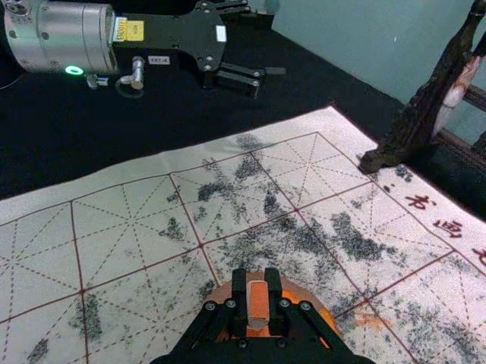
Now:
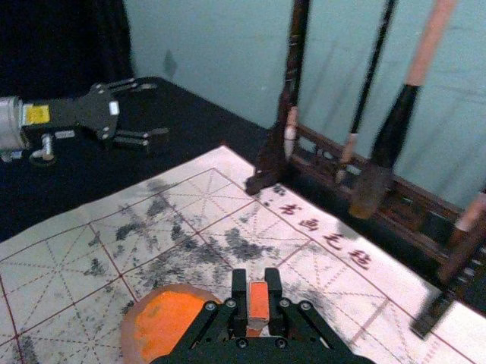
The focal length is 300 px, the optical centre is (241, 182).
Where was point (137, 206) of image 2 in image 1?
[224, 163]
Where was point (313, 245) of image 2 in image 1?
[457, 259]
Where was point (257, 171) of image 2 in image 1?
[384, 143]
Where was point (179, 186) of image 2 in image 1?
[275, 147]
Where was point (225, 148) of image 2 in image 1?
[334, 110]
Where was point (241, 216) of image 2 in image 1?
[352, 199]
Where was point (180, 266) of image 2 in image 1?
[273, 249]
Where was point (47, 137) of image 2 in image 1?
[138, 61]
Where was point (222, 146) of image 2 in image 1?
[331, 107]
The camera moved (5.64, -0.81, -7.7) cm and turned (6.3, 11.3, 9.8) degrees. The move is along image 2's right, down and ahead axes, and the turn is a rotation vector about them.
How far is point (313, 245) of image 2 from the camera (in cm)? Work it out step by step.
Match in image 1: (457, 259)
Lens distortion: small
Without the rotation = (457, 259) rotated by (-6.3, -11.3, -9.8) degrees = (393, 254)
Parallax in x = 393 - 313 = 80 px
Pixels from centre = 393 - 241 = 152 px
Depth = (focal length * move right - pixels from centre * move ahead) / parallax = (300 * 5.64 - 152 * (-7.7)) / 80 = (1692 - (-1170.4)) / 80 = 2862.4 / 80 = 35.8 cm
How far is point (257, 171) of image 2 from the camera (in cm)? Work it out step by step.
Match in image 1: (384, 143)
Lens distortion: small
Without the rotation = (384, 143) rotated by (-6.3, -11.3, -9.8) degrees = (311, 161)
Parallax in x = 311 - 257 = 54 px
Pixels from centre = 311 - 241 = 70 px
Depth = (focal length * move right - pixels from centre * move ahead) / parallax = (300 * 5.64 - 70 * (-7.7)) / 54 = (1692 - (-539)) / 54 = 2231 / 54 = 41.3 cm
